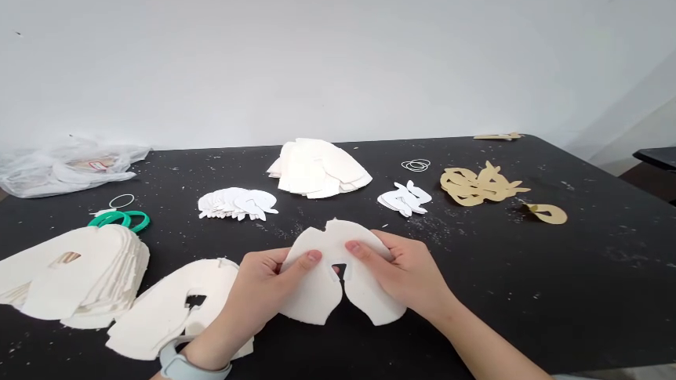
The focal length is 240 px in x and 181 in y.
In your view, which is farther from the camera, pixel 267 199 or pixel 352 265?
pixel 267 199

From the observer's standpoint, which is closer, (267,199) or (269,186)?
(267,199)

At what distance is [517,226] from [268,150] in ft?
1.78

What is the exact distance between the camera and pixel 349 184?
47.5cm

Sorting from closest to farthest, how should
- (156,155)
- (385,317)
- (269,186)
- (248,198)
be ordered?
(385,317)
(248,198)
(269,186)
(156,155)

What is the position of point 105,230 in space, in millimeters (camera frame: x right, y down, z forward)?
(-318, 73, 285)

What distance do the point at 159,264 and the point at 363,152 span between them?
1.713ft

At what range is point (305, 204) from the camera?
1.450ft

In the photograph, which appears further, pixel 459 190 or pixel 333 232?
pixel 459 190

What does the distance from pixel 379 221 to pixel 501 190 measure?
26.6 cm

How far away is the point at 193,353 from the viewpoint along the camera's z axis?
170mm

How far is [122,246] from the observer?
0.27 meters

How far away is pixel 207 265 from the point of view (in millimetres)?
301

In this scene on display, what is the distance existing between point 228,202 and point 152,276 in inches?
7.15

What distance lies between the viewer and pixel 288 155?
18.98 inches

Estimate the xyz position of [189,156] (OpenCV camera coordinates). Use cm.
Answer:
(-36.0, -11.1, 55.6)

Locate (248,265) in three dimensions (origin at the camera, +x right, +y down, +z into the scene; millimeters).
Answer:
(-88, 98, 222)

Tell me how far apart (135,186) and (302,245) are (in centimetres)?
43.7

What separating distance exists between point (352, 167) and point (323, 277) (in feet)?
1.02

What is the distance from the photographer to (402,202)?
46.5cm

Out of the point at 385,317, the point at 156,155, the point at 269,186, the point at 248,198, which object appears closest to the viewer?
the point at 385,317

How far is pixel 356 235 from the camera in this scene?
251mm

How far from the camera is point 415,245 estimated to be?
240 mm
